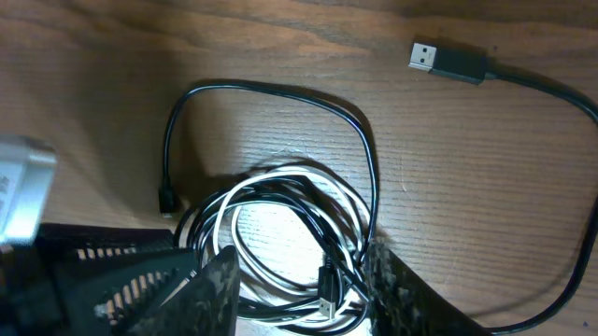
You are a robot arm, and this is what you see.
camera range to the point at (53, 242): 159 mm
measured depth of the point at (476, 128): 173 mm
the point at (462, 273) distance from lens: 199 mm
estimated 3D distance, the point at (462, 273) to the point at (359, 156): 105 mm
